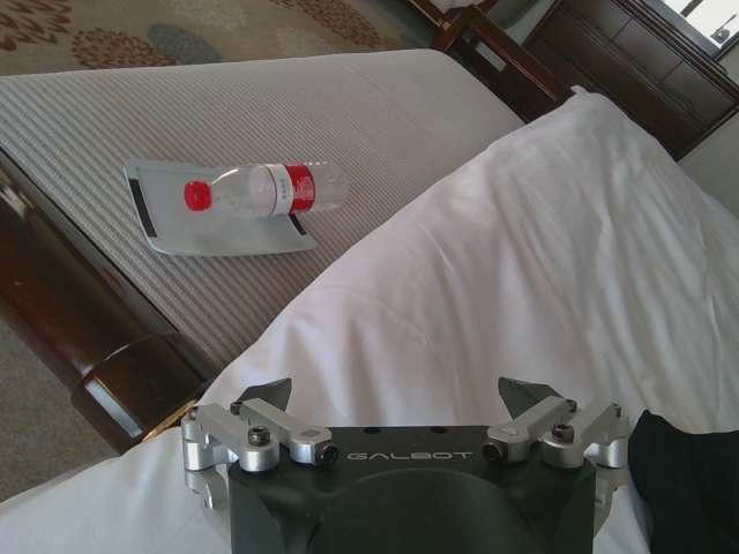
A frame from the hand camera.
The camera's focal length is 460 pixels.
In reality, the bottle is 0.061m wide.
